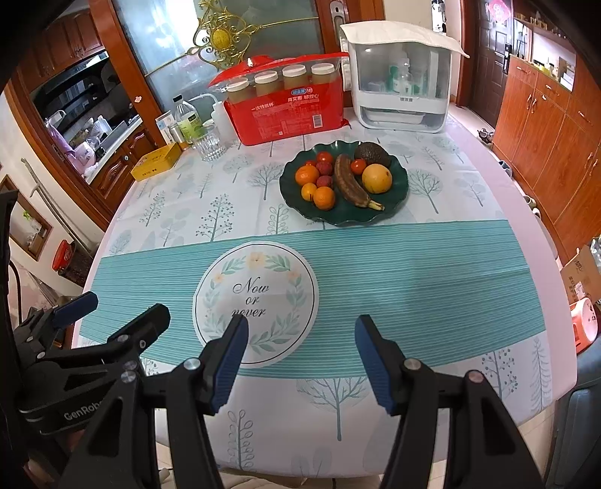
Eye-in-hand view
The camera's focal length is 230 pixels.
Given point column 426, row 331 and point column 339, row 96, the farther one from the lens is point column 339, row 96.
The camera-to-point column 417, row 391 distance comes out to 2.4 in.
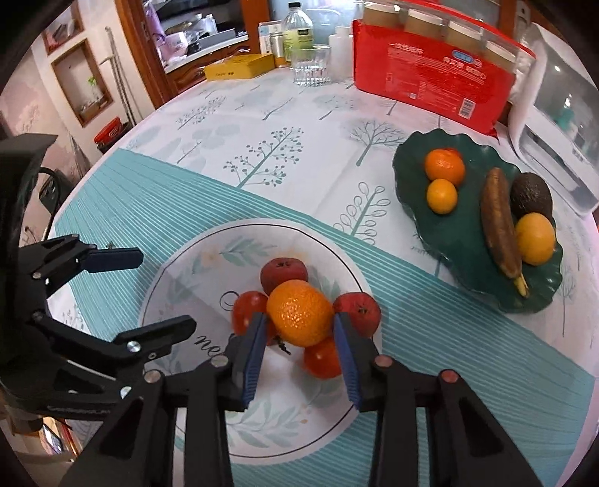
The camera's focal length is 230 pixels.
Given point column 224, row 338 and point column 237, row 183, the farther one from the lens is point column 237, row 183.
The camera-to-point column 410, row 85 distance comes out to 10.8 in.
